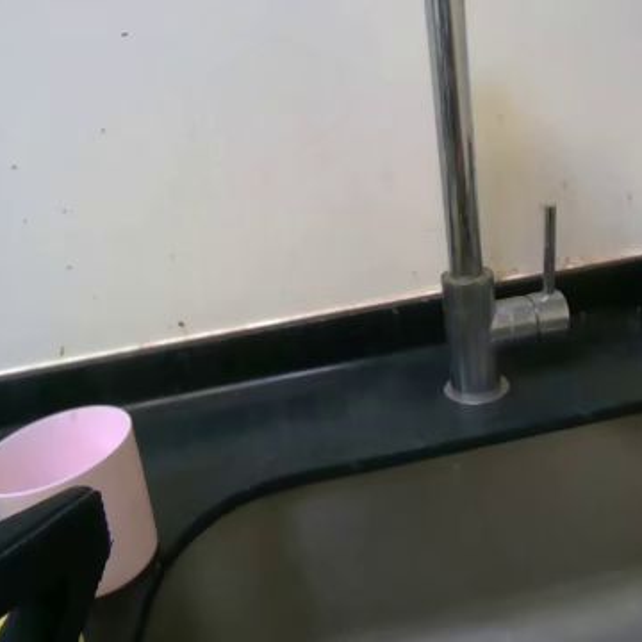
1. Would pushing the chrome faucet toward the gripper mean moving it leftward in the camera's view?
yes
2. If I flick the chrome faucet sideways toward whichever left-or-right border of the image is farthest, does it go right or left?
left
